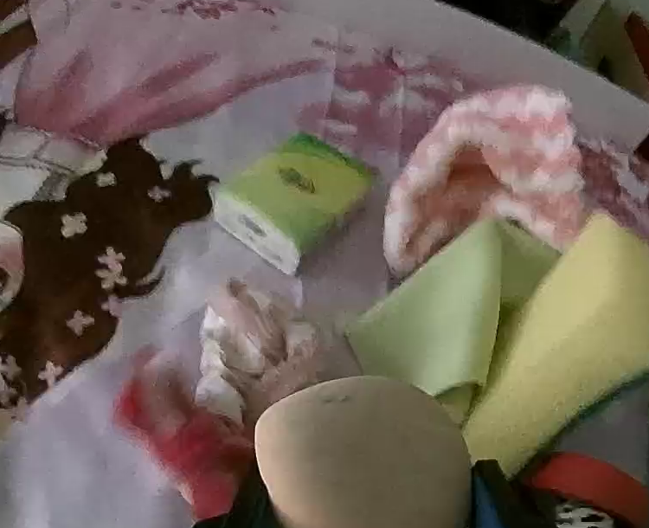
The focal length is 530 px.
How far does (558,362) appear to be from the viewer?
14.6cm

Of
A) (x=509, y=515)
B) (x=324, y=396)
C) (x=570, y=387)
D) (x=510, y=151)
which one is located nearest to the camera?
(x=509, y=515)

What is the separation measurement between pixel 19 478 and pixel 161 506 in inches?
2.15

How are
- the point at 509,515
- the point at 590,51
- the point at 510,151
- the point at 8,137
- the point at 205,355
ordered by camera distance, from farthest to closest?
the point at 590,51 → the point at 8,137 → the point at 510,151 → the point at 205,355 → the point at 509,515

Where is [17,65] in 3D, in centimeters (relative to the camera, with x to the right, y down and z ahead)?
(-19.3, -13.1, 28.0)

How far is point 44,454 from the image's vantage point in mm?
164

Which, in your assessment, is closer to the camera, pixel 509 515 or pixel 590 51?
pixel 509 515

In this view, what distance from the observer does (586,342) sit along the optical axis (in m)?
0.135

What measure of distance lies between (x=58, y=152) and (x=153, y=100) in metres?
0.064

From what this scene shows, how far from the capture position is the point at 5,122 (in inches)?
9.87

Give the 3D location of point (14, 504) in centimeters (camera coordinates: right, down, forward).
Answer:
(-11.2, 7.9, 15.0)

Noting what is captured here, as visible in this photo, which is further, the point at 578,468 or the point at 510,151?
the point at 510,151

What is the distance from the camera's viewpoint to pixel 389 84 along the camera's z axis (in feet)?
1.126

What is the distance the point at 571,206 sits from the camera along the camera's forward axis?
0.674 feet

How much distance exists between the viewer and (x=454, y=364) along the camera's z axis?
17.8cm

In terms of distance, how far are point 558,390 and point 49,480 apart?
175mm

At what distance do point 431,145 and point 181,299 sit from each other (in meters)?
0.120

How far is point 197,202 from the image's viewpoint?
0.807ft

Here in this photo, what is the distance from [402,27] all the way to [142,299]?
11.84 inches

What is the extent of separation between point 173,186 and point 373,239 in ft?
0.328

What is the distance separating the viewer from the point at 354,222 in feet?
0.853

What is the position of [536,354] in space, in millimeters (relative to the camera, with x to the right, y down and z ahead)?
(66, 27, 155)

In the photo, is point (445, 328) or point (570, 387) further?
point (445, 328)
